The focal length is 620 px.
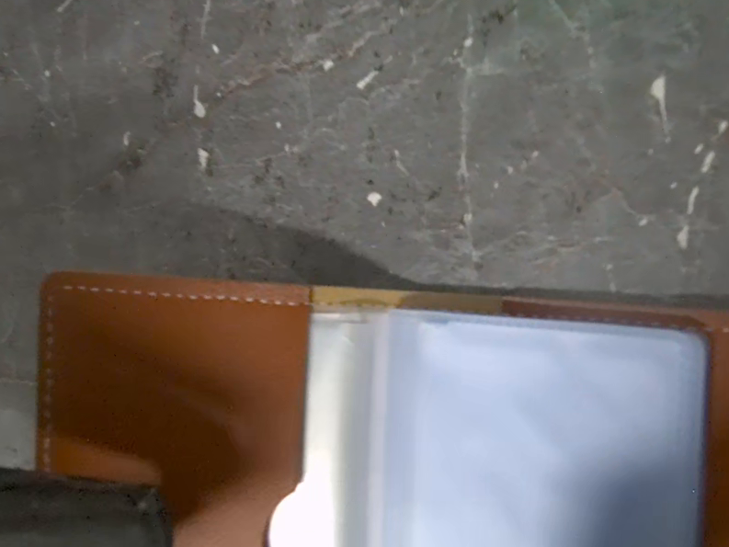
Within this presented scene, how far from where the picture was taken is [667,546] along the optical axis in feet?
0.327

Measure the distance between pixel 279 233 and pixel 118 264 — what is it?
59 mm

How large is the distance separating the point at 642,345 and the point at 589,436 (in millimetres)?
19

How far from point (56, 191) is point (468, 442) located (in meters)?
0.154

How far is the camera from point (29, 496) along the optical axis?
11.2cm

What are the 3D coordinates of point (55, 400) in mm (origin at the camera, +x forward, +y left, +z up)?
(145, 63, -26)

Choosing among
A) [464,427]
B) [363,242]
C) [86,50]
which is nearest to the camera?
[464,427]

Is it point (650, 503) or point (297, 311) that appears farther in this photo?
point (297, 311)

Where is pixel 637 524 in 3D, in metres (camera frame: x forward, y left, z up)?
(0.103, -0.050, -0.043)

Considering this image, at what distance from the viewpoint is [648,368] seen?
104mm

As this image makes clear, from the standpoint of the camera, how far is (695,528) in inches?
3.83

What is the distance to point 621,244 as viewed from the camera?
11.5 centimetres

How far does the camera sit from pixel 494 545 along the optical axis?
4.61 inches

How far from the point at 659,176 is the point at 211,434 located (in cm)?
10.4

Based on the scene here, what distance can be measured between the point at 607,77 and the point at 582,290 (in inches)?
1.57

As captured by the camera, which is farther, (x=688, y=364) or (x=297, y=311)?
(x=297, y=311)

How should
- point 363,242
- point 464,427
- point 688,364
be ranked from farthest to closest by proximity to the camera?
point 363,242 > point 464,427 > point 688,364

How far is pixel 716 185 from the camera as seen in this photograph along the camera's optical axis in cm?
10.6

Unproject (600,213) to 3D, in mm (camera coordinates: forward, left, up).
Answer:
(118, -48, 11)

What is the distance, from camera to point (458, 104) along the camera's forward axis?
13.7 centimetres

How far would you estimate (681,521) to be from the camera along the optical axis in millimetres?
99

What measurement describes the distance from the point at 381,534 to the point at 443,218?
6.6cm
